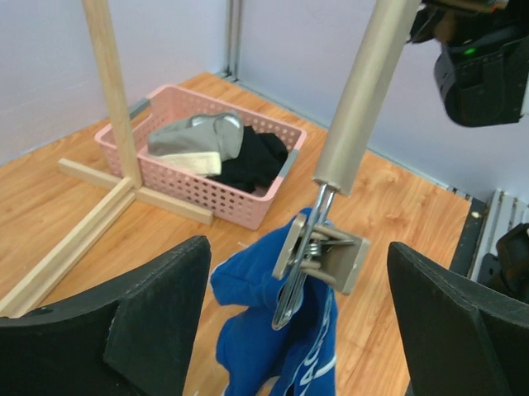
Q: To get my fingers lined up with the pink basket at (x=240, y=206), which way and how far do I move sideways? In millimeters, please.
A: 90 millimeters to the left
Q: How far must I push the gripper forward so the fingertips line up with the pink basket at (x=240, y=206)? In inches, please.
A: Approximately 10.2 inches
